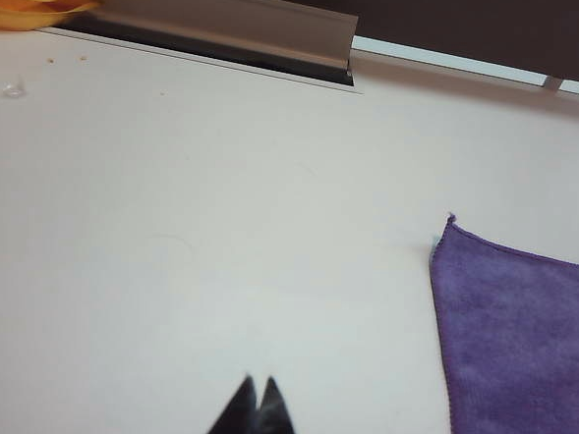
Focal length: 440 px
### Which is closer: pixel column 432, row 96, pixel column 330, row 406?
pixel column 330, row 406

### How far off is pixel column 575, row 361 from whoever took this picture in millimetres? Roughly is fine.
262 mm

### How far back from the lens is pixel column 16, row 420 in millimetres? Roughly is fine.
189 mm

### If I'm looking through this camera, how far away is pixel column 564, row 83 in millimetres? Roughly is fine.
674 mm

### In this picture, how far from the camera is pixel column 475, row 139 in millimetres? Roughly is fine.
484 mm

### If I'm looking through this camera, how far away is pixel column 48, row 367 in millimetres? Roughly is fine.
209 mm

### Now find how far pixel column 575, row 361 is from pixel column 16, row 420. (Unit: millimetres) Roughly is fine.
294 mm

